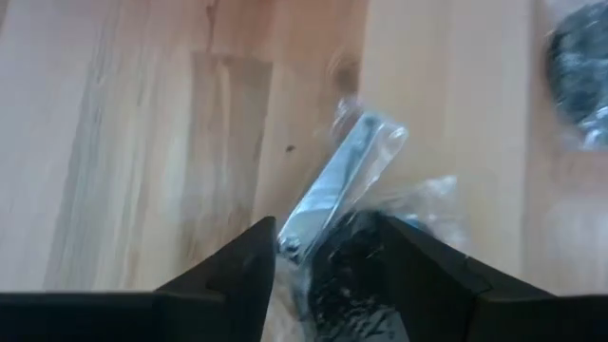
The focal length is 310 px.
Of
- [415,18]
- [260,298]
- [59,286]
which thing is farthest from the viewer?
[415,18]

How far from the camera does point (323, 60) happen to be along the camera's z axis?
0.498 feet

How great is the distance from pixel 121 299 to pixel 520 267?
169 mm

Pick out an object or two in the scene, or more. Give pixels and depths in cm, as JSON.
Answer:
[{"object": "metal clipper", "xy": [342, 185], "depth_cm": 13.7}]

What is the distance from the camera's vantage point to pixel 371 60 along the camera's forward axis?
0.502 ft

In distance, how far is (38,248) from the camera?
0.445 feet

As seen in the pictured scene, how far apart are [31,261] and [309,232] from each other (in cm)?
12.4

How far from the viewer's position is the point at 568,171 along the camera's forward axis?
0.152 metres

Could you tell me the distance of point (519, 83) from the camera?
0.156 metres

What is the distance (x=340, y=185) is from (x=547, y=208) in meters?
0.105

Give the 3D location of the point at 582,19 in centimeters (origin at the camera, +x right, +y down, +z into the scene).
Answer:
(14.5, -8.1, 16.0)

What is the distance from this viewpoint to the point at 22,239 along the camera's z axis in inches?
5.34

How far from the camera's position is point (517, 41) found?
0.158 m

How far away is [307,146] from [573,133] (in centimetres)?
13.5

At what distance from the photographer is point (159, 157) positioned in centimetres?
14.3

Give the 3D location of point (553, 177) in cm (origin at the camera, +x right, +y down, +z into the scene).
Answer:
(12.3, 0.2, 15.1)

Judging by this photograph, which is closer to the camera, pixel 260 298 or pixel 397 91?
pixel 260 298

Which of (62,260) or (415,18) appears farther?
(415,18)
